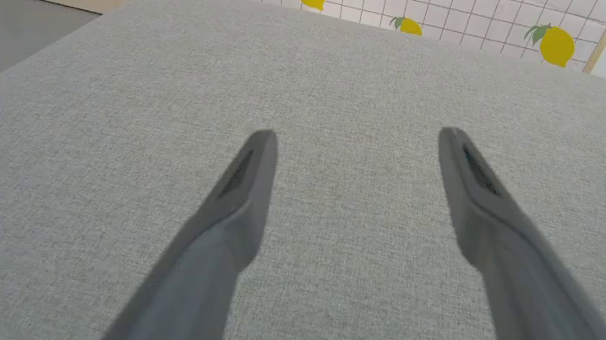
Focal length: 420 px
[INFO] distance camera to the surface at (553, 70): 42.7 cm.
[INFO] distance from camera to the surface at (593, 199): 27.6 cm.
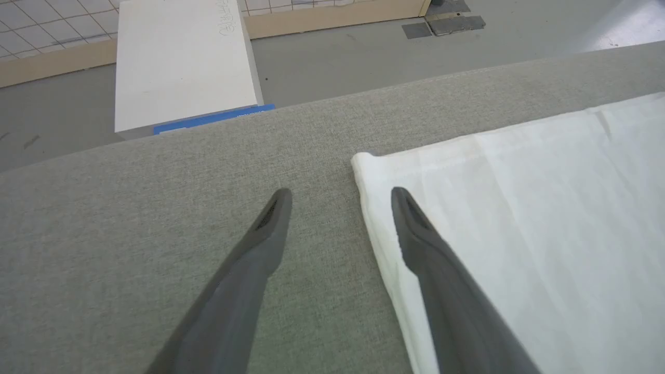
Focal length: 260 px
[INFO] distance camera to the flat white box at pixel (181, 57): 43.2 cm.
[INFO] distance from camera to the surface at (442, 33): 67.1 cm.
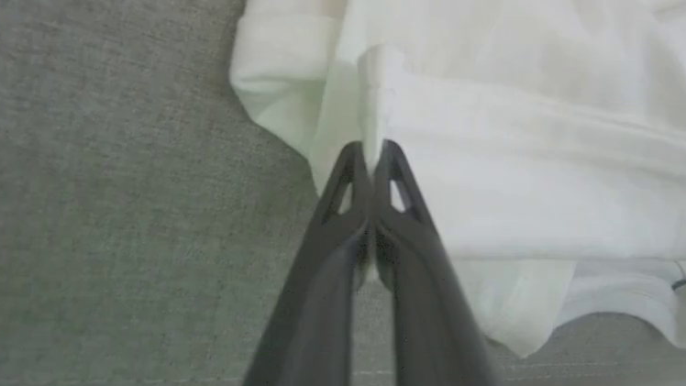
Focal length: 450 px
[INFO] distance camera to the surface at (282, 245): 14.9 cm.
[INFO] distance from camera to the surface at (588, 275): 22.7 cm.
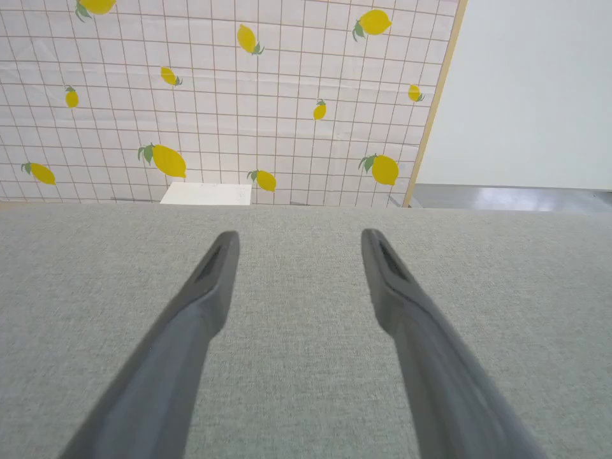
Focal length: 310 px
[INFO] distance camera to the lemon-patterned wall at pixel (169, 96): 72.4 cm.
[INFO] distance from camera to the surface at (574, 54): 92.3 cm.
